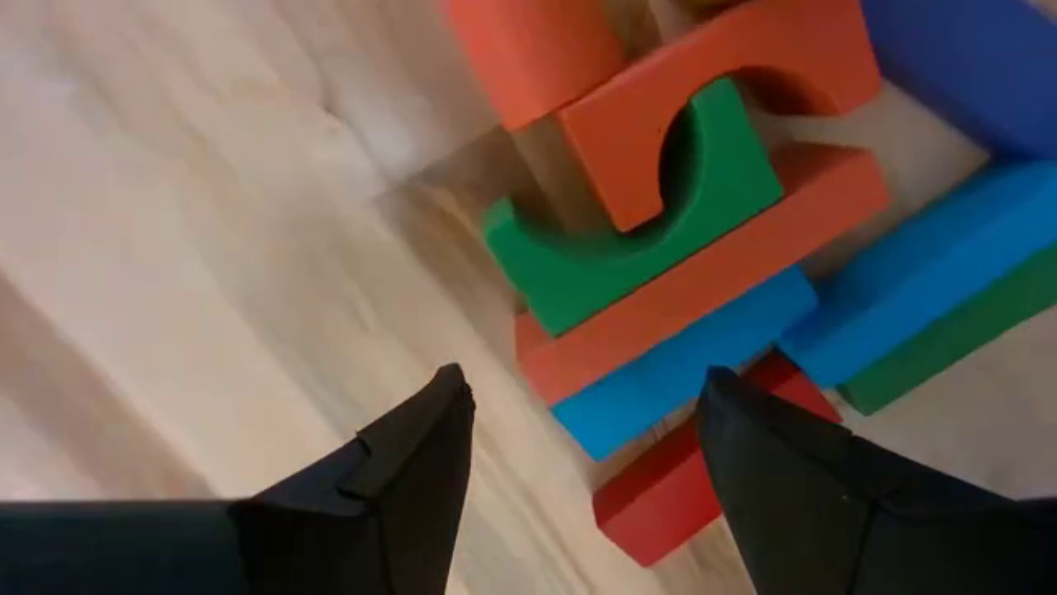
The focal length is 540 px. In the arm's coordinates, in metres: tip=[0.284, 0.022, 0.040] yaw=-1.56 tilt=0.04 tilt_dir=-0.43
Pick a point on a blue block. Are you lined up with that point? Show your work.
Blue block: pixel (611, 412)
Going straight down, the gripper lands at: (576, 366)
Gap right in the picture ≈ 0.010 m
Gap up in the picture ≈ -0.018 m
Picture right, in the arm's axes = (cos(yaw), sin(yaw)) = (cos(-1.56), sin(-1.56)) = (0.011, -1.000)
Picture up, in the arm's axes = (-sin(yaw), cos(yaw)) = (1.000, 0.011)
Move = gap right * picture right + gap up * picture up = 0.010 * (0.011, -1.000) + (-0.018) * (1.000, 0.011) = (-0.018, -0.010) m
New position = tip + move = (0.284, 0.022) + (-0.018, -0.010) = (0.266, 0.012) m
Length of the move = sqrt((-0.018)^2 + (-0.010)^2) = 0.021 m
Lined up (within 0.02 m)? 0.021 >= 0.02, so no
